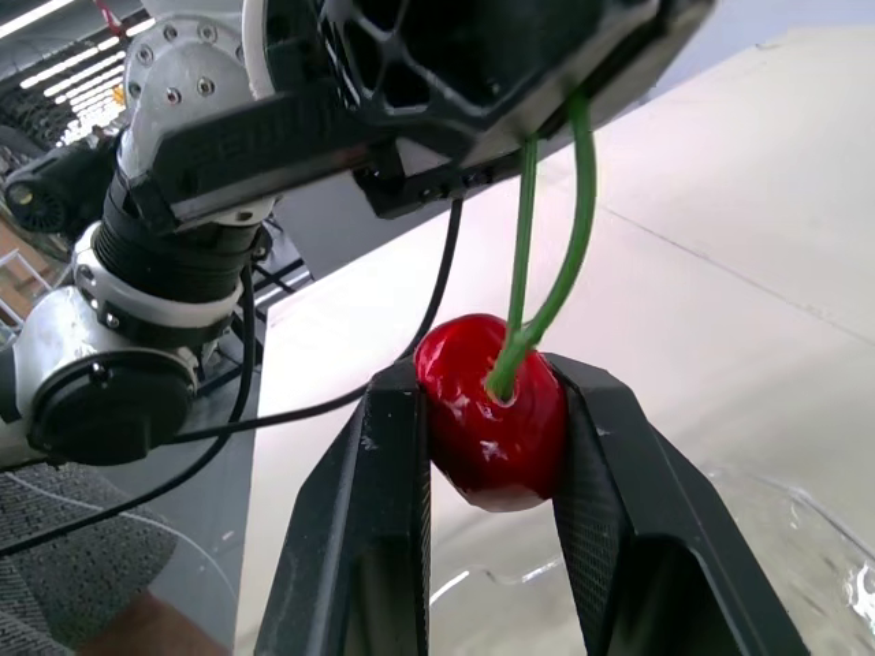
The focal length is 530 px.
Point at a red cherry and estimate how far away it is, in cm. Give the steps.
Position in the image: (496, 450)
Edge pixels: (478, 315), (512, 510)
Span in pixels = sqrt((512 - 478)^2 + (510 - 315)^2) = 198 px
Real span: about 3.0 cm
Depth = focal length * real span / span in pixels = 530 * 3.0 / 198 = 8.0 cm
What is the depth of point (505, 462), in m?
0.075
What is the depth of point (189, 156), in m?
0.097
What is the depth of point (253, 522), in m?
0.391
